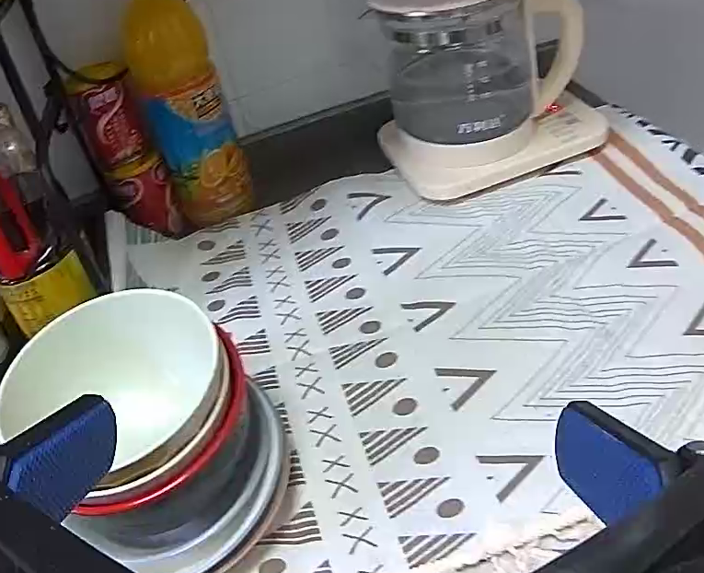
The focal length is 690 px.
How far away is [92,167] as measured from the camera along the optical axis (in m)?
0.695

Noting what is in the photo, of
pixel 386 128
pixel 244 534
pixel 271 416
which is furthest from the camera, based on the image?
pixel 386 128

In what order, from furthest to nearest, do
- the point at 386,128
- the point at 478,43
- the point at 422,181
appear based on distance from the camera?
the point at 386,128
the point at 422,181
the point at 478,43

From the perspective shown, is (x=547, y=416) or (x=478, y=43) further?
(x=478, y=43)

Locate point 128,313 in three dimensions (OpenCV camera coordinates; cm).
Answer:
(-15.2, 2.0, 45.0)

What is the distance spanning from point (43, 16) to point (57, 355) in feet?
1.248

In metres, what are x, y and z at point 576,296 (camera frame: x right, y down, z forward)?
(0.183, 0.009, 0.537)

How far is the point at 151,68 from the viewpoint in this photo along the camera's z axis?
1.972 feet

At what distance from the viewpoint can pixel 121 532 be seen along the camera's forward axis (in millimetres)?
366

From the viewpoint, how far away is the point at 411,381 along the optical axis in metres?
0.509

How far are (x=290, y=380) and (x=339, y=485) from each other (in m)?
0.107

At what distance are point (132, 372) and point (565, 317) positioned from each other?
1.085 feet

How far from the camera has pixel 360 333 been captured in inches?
22.00

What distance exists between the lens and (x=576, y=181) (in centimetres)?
65.0

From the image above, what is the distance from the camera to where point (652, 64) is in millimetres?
881

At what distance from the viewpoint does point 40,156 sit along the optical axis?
0.508m

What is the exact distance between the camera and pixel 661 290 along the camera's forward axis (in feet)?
1.706

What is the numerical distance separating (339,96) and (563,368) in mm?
433

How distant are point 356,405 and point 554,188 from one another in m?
0.307

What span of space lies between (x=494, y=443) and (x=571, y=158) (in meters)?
0.352

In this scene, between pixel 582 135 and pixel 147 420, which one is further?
pixel 582 135

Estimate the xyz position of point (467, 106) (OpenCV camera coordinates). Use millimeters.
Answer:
(109, -167, 617)

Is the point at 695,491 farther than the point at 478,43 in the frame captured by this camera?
No
